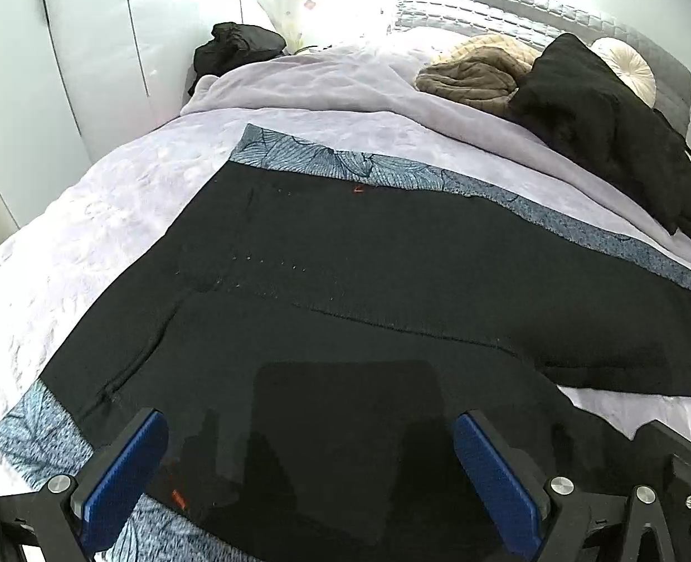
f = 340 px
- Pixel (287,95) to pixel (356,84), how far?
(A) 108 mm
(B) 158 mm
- A
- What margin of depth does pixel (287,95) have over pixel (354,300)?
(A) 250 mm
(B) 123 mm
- A
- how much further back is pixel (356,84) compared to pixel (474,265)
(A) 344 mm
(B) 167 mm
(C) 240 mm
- C
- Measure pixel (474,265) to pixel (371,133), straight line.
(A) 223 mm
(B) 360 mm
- A
